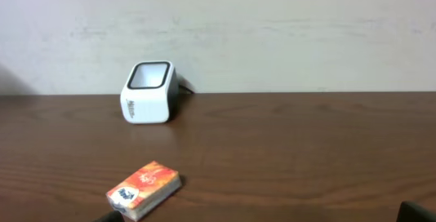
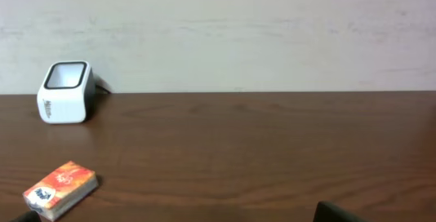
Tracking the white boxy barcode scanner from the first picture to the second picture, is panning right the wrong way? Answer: Yes
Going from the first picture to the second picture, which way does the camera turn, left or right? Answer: Right
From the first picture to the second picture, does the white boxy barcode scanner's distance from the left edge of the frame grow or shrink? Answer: Shrink
